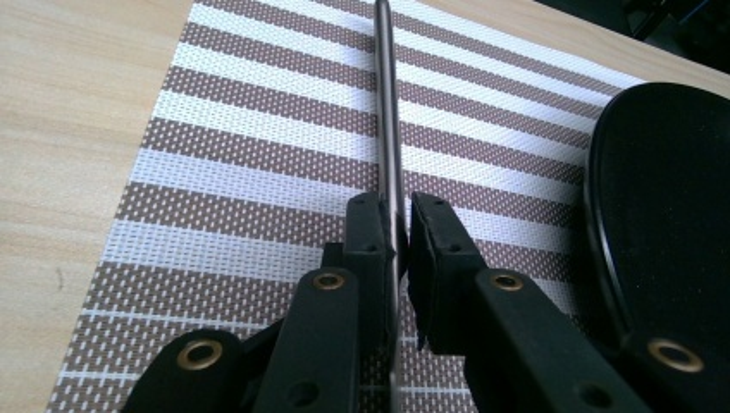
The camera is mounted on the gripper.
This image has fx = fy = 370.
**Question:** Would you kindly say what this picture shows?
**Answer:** A black gripper holds a long, thin metal object above a brown-and-white striped placemat, with a dark rounded object to the right.

**Question:** Which has the larger depth value, the point at (271, 50) or the point at (85, 55)?
**Answer:** the point at (271, 50)

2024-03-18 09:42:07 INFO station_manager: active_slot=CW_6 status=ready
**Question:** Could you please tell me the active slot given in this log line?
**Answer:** CW_6

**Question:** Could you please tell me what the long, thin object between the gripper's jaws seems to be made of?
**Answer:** Shiny metal

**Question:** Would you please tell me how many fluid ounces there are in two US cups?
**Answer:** There are 16 US fluid ounces in two US cups.

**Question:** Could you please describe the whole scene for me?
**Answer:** A brown-and-white striped woven mat lies on a light wood-look surface, and a black gripper reaches in from the bottom of the view holding a slender metal object. A black, rounded object with a smooth rim sits on the right. The area beyond the surface, in the top right corner, is dark.

